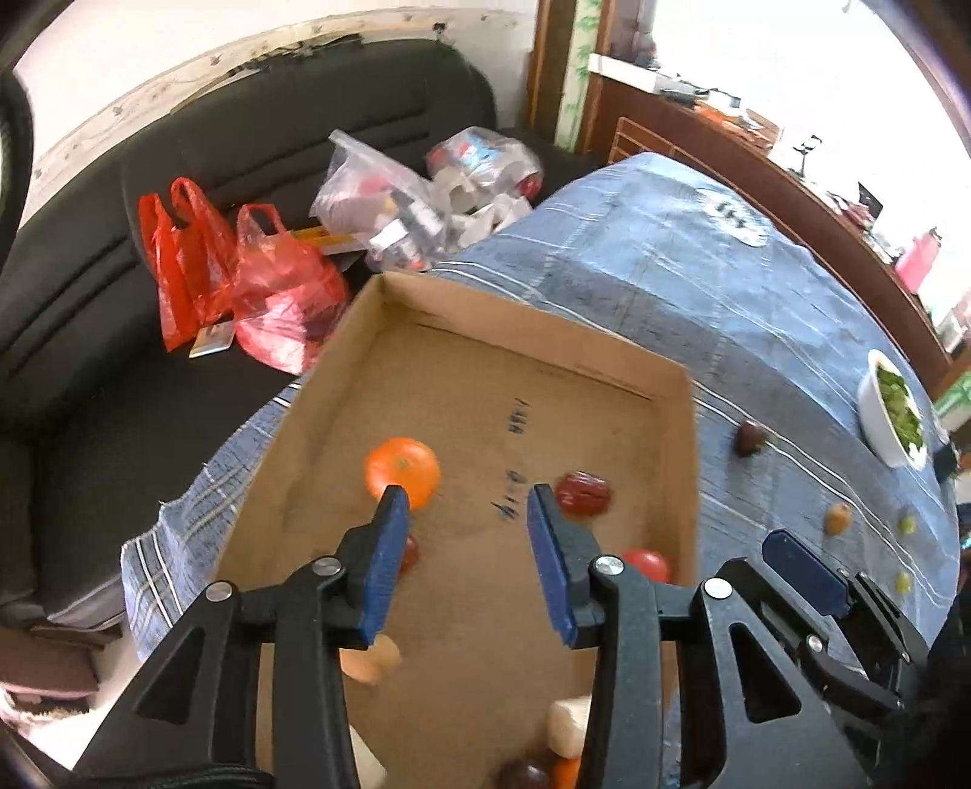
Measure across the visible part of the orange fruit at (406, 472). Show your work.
Real size ≈ 3.5 cm
Edge pixels: (365, 460), (439, 482)
Size in the image = √((439 - 365)² + (482 - 460)²) = 77 px
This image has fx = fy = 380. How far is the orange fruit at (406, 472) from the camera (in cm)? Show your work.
Depth = focal length · real size / size in the image = 380 · 3.5 / 77 = 17.3 cm
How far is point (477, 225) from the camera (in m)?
0.717
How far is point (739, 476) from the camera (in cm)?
20.8
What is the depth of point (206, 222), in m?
0.571
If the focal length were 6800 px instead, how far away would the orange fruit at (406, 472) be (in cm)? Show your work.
Depth = focal length · real size / size in the image = 6800 · 3.5 / 77 = 309.1 cm
